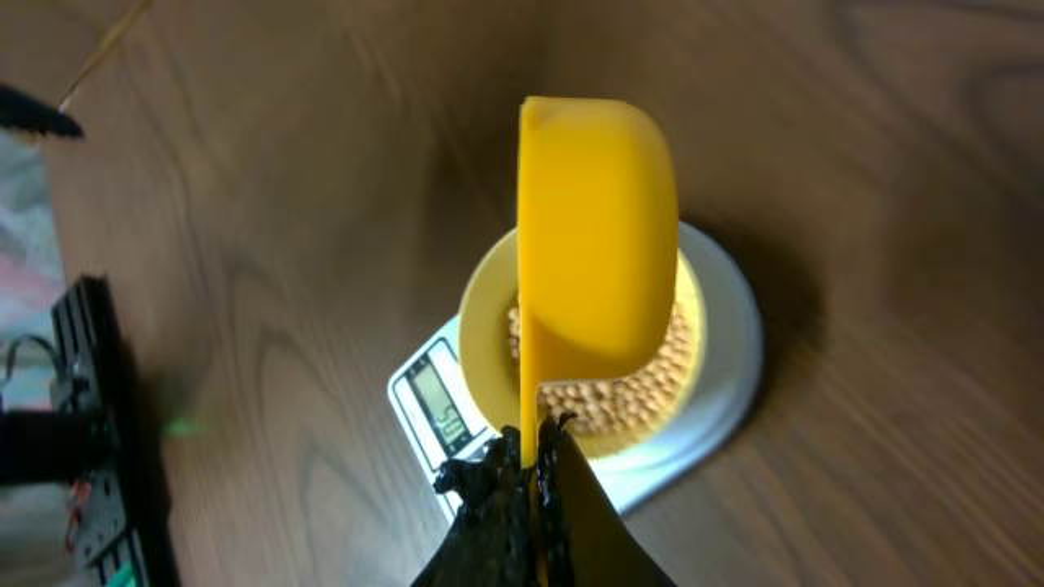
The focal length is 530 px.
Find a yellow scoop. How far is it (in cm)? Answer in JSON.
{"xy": [596, 173], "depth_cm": 9.3}
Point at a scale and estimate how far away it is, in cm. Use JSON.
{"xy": [447, 431], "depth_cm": 33.0}
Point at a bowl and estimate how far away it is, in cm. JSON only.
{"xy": [491, 292], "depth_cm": 27.7}
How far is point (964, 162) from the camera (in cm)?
26.3
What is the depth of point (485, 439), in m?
0.314
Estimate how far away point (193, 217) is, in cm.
53.7
